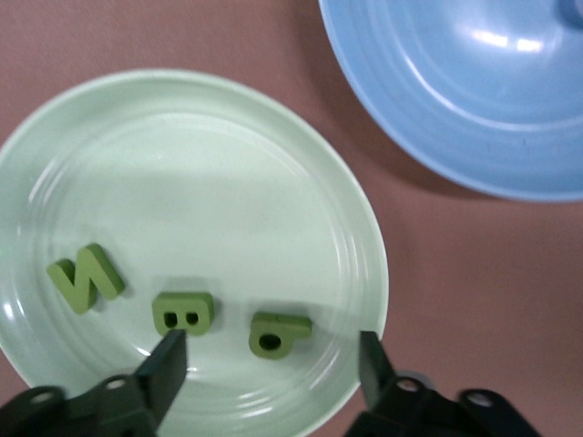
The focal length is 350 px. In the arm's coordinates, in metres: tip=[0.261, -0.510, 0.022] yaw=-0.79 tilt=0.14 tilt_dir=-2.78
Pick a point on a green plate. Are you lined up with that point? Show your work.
Green plate: pixel (207, 190)
Where the gripper would land: (276, 336)
Gap right in the picture ≈ -0.033 m
Gap up in the picture ≈ 0.073 m
Picture right, in the arm's axes = (cos(yaw), sin(yaw)) = (cos(-0.79), sin(-0.79)) = (0.704, -0.710)
Picture up, in the arm's axes = (-sin(yaw), cos(yaw)) = (0.710, 0.704)
Move = gap right × picture right + gap up × picture up = -0.033 × (0.704, -0.710) + 0.073 × (0.710, 0.704) = (0.029, 0.075) m
Target = tip + move = (0.261, -0.510) + (0.029, 0.075) = (0.290, -0.435) m
Distance to move = √(0.029² + 0.075²) = 0.080 m
Lined up (within 0.02 m)? 0.080 ≥ 0.02, so no
